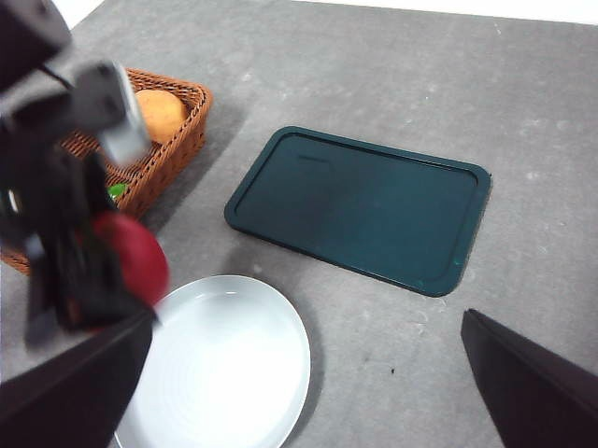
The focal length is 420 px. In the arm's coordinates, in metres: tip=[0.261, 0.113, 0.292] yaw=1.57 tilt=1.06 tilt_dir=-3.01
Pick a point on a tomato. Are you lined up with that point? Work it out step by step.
Tomato: at (135, 257)
Where the gripper would land if it went straight down: below the picture
Gap right in the picture ≈ -0.133 m
Gap up in the picture ≈ 0.098 m
Picture right, in the arm's axes = (cos(yaw), sin(yaw)) = (cos(1.57), sin(1.57)) = (0.001, 1.000)
Picture up, in the arm's axes = (-sin(yaw), cos(yaw)) = (-1.000, 0.001)
Move = gap right × picture right + gap up × picture up = -0.133 × (0.001, 1.000) + 0.098 × (-1.000, 0.001) = (-0.098, -0.133) m
Goal = tip + move = (0.261, 0.113) + (-0.098, -0.133) = (0.163, -0.020) m
Length of the move = √((-0.098)² + (-0.133)²) = 0.165 m
Lined up (within 0.02 m)? 0.165 ≥ 0.02, so no
